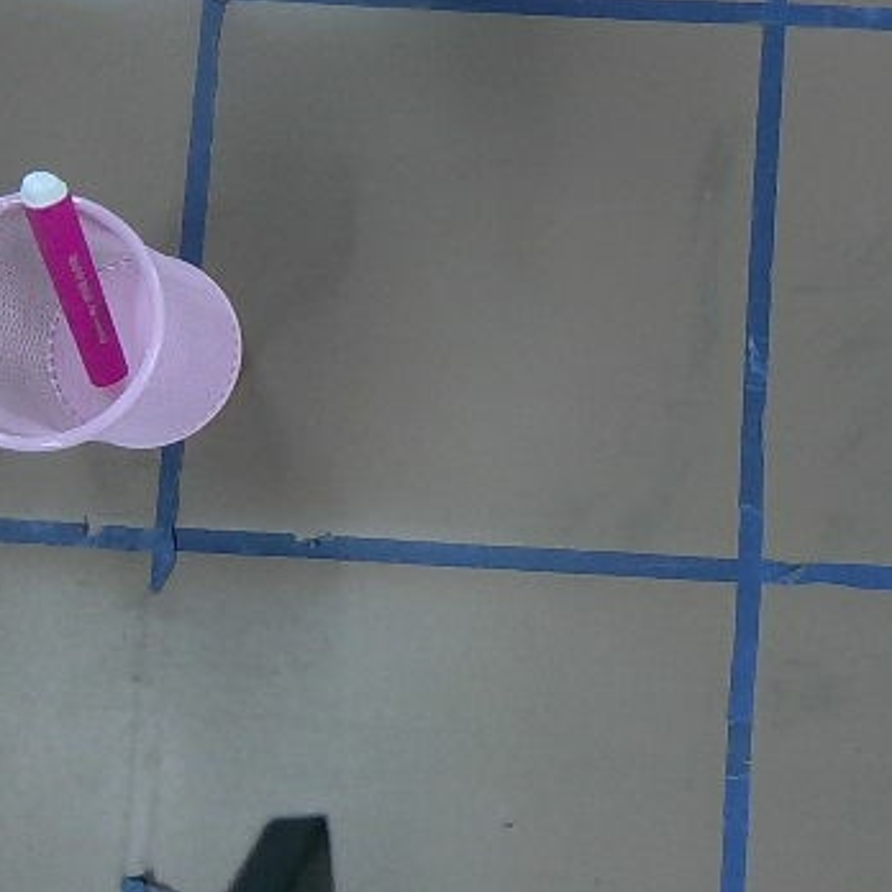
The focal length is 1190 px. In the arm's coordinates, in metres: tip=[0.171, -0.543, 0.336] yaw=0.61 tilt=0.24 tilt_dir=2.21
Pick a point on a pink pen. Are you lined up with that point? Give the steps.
Pink pen: pixel (44, 193)
Spot straight below the gripper: (641, 649)
Gap right in the picture ≈ -0.193 m
Gap up in the picture ≈ 0.160 m
Picture right, in the arm's axes = (cos(yaw), sin(yaw)) = (cos(0.61), sin(0.61)) = (0.820, 0.573)
Picture up, in the arm's axes = (-sin(yaw), cos(yaw)) = (-0.573, 0.820)
Move = gap right × picture right + gap up × picture up = -0.193 × (0.820, 0.573) + 0.160 × (-0.573, 0.820) = (-0.250, 0.021) m
Target = tip + move = (0.171, -0.543) + (-0.250, 0.021) = (-0.079, -0.522) m
Length of the move = √((-0.250)² + 0.021²) = 0.251 m
Lined up (within 0.02 m)? 0.251 ≥ 0.02, so no
